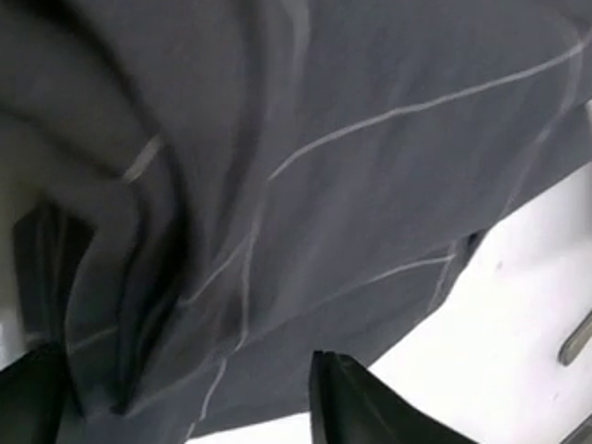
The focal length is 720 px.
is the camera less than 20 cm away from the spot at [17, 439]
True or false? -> True.
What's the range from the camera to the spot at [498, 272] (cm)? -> 35 cm.
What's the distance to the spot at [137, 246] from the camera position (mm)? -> 96 mm.
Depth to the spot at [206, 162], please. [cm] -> 10 cm.
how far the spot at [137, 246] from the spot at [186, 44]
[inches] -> 1 in.
